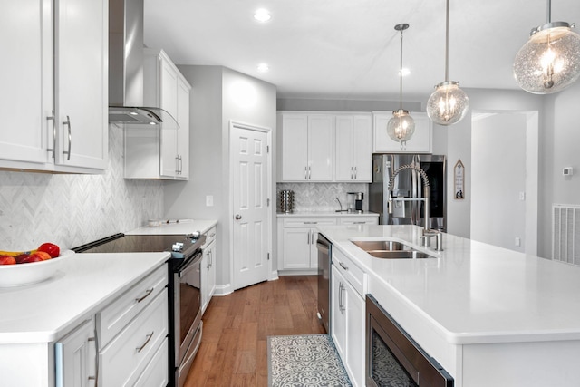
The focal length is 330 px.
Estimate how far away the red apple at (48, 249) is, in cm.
139.0
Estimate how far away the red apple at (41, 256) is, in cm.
129.4
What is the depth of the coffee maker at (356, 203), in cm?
519.9
